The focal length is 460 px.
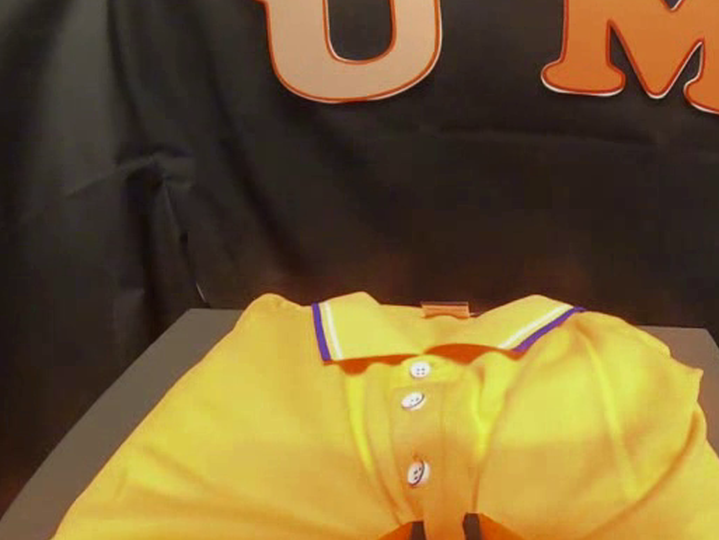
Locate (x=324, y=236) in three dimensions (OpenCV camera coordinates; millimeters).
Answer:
(-61, -67, 781)

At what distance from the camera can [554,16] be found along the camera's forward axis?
0.501m

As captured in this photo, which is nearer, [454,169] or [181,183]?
[454,169]

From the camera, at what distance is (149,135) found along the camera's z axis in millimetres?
743

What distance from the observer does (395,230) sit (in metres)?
0.737

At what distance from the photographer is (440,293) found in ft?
2.511

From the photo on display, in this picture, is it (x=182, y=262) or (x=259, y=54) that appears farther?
(x=182, y=262)

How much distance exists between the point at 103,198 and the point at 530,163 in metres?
0.684

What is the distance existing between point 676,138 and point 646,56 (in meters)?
0.144

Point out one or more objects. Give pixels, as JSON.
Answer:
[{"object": "grey table", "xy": [98, 445]}, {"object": "yellow polo shirt", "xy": [266, 487]}]

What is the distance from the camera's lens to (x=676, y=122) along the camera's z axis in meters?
0.509

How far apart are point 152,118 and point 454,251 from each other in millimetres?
605

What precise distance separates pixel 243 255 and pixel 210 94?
34.7cm

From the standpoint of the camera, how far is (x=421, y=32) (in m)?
0.576

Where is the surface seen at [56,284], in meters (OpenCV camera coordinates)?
(-0.508, -0.003, 0.646)

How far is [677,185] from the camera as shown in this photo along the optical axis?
1.799ft

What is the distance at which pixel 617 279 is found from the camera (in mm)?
645
